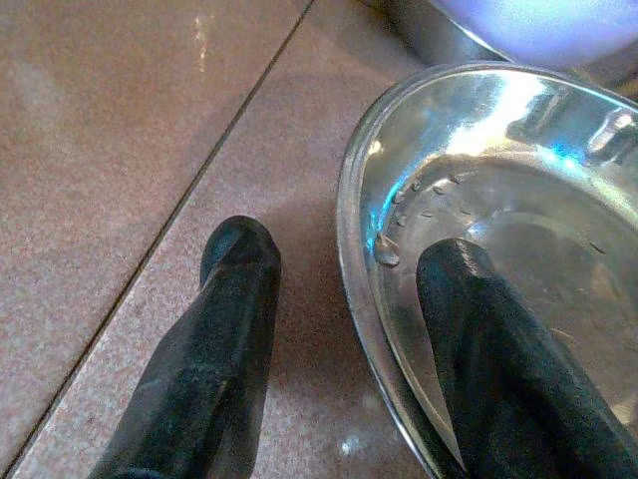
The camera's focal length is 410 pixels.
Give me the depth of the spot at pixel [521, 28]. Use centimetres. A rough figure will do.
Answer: It's 17cm away.
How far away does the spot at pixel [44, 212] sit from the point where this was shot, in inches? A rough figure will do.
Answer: It's roughly 4in from the lens.
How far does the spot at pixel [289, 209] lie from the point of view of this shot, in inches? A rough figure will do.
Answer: It's 5in away.
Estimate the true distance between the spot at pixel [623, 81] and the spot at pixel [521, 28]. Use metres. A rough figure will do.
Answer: approx 0.08m
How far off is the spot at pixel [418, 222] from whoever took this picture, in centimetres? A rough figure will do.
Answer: 14cm from the camera.
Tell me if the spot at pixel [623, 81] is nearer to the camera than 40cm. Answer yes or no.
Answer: yes
